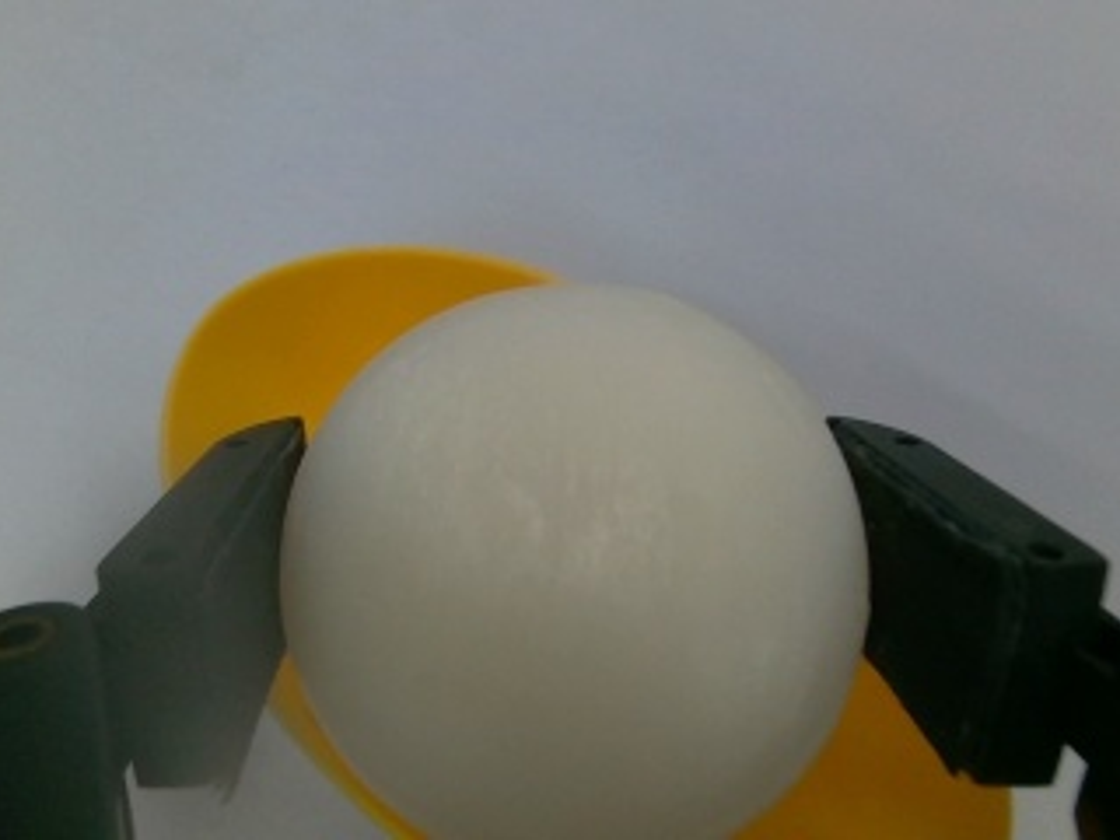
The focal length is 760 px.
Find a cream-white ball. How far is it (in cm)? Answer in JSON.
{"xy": [575, 558], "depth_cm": 7.0}
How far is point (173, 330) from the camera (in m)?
0.184
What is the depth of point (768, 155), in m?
0.179
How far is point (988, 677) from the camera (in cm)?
6.8
